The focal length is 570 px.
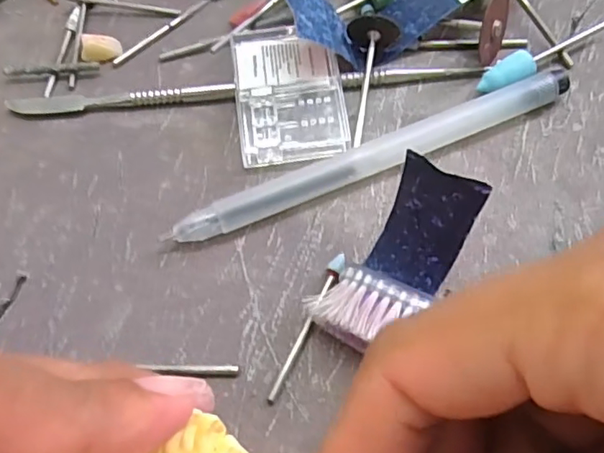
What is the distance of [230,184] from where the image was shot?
170 millimetres

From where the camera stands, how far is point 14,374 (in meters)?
0.070

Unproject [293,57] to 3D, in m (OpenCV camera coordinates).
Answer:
(-0.003, -0.054, 0.182)

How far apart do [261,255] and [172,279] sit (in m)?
0.025

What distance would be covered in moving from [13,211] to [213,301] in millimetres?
68

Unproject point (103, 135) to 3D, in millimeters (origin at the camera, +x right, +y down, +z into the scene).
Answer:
(-63, -29, 182)

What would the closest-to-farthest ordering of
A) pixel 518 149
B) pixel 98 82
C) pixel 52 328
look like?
pixel 52 328 → pixel 518 149 → pixel 98 82

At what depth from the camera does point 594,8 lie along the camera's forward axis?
0.199 m

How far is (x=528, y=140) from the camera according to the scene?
17.3 centimetres

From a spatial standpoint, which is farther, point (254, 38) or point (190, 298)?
point (254, 38)

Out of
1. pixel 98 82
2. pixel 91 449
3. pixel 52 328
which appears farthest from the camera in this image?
pixel 98 82

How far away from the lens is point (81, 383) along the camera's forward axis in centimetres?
7.9

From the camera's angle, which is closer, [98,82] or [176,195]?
[176,195]

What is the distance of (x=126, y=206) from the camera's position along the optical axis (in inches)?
6.59

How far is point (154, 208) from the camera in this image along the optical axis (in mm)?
167

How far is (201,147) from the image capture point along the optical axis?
17.7cm

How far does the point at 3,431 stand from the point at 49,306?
0.094 m

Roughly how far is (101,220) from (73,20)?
8.4cm

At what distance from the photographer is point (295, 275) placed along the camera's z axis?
0.510 ft

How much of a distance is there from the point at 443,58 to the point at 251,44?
64 millimetres

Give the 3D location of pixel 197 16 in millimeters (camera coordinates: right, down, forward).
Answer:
(-38, -75, 205)

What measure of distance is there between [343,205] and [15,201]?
0.320 ft

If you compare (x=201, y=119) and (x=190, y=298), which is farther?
(x=201, y=119)
